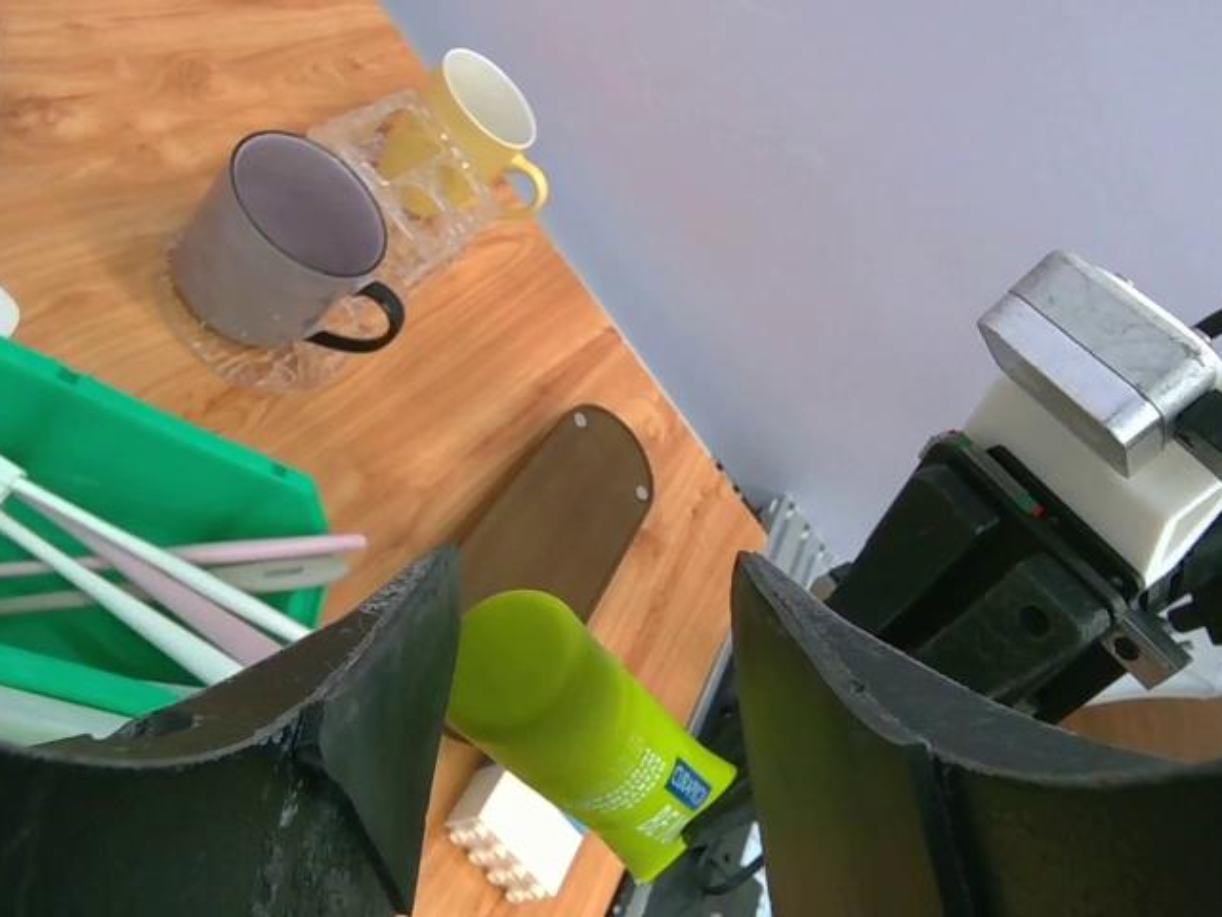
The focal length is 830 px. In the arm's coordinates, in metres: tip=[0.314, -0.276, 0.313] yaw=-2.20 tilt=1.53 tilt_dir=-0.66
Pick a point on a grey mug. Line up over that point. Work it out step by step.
Grey mug: pixel (281, 243)
Going straight down, the gripper lands at: (91, 831)
Offset right in the image: about -0.025 m (as if seen from straight overhead; perspective puts the point's pixel right of the landing spot)
Offset up in the image: about 0.262 m
Image right, in the arm's axes = (cos(yaw), sin(yaw)) = (cos(-2.20), sin(-2.20)) = (-0.589, -0.808)
Image up, in the arm's axes = (-sin(yaw), cos(yaw)) = (0.808, -0.589)
Move = offset right * image right + offset up * image up = -0.025 * (-0.589, -0.808) + 0.262 * (0.808, -0.589) = (0.226, -0.134) m
Target = tip + move = (0.314, -0.276) + (0.226, -0.134) = (0.540, -0.410) m
Length of the move = sqrt(0.226^2 + (-0.134)^2) = 0.263 m
Lined up already (within 0.02 m)? 0.263 >= 0.02, so no
